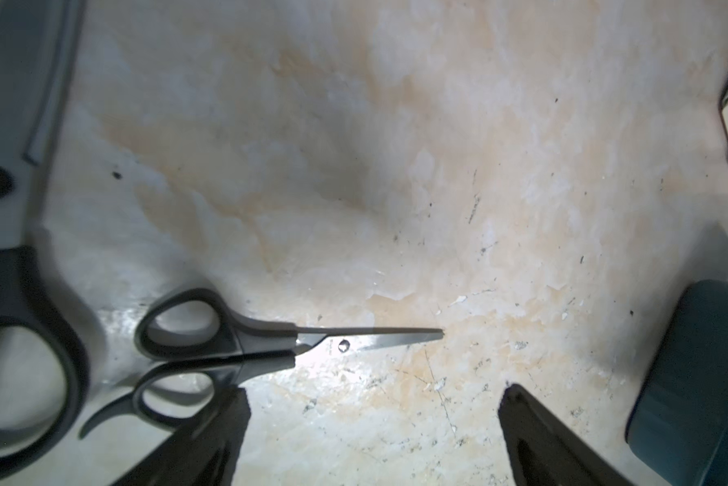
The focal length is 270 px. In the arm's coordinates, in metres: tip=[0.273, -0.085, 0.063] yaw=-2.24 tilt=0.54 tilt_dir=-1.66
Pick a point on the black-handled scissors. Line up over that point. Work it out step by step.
Black-handled scissors: pixel (251, 348)
Going straight down, the gripper lands at: (338, 328)
Offset right in the picture ~ -0.040 m
Offset up in the picture ~ 0.003 m
Picture right, in the arm's axes = (cos(yaw), sin(yaw)) = (cos(-2.24), sin(-2.24)) = (-0.620, -0.784)
Picture up, in the arm's axes = (-sin(yaw), cos(yaw)) = (0.784, -0.620)
Move = offset right * picture right + offset up * picture up = -0.040 * (-0.620, -0.784) + 0.003 * (0.784, -0.620) = (0.027, 0.029) m
Target = tip + move = (0.273, -0.085) + (0.027, 0.029) = (0.300, -0.056) m
Distance to move = sqrt(0.027**2 + 0.029**2) = 0.040 m
Already lined up (within 0.02 m)? 0.040 >= 0.02, so no
